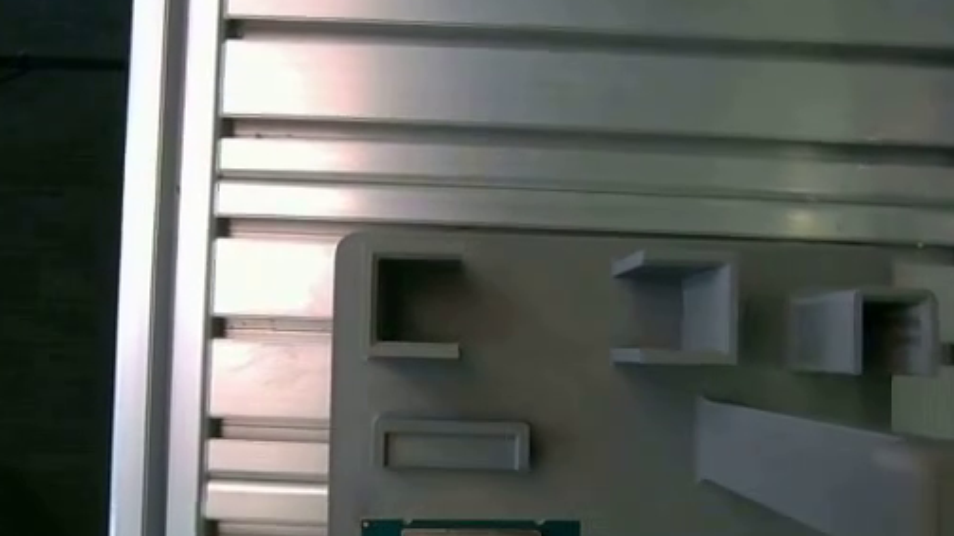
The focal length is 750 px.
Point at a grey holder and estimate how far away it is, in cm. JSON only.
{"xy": [682, 290], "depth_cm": 29.0}
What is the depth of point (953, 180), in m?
0.299
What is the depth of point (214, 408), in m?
0.298
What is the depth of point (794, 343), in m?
0.289
